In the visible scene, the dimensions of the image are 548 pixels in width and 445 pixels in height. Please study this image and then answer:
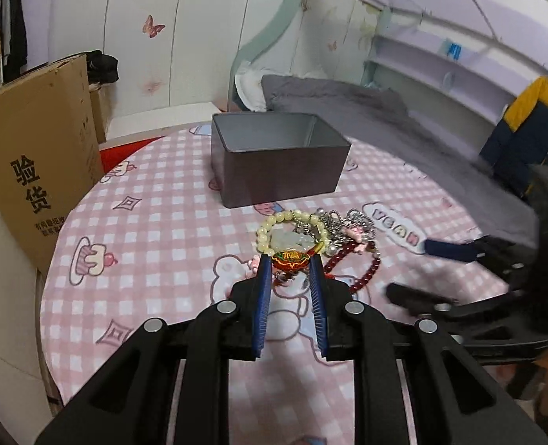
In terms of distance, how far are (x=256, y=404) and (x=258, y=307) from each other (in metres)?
0.097

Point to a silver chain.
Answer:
[348,226]

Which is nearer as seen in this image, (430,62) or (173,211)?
(173,211)

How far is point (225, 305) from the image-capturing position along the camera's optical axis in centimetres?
8.1

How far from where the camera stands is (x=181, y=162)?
29.2cm

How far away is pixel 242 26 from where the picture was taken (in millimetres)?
1035

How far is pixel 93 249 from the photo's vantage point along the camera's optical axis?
0.179 m

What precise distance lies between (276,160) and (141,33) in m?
1.269

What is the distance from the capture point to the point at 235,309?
0.080 meters

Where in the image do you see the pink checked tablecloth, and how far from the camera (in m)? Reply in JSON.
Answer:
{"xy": [164, 234], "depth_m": 0.210}

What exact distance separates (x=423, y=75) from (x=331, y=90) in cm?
74.7

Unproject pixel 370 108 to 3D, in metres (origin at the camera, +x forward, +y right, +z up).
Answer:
(1.238, 0.567, 0.668)

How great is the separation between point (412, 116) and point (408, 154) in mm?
883

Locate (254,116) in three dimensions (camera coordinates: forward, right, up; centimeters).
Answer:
(27.7, -2.5, 12.9)

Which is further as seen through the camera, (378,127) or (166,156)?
(378,127)

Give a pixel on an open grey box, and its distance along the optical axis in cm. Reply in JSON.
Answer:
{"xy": [278, 163], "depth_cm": 22.9}

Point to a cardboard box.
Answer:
(31,156)

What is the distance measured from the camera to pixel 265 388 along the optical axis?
0.132 metres

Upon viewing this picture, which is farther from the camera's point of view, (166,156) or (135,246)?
(166,156)

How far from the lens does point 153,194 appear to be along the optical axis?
0.797 feet

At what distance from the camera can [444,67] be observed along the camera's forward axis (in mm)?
1047

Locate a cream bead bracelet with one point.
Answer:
(271, 221)
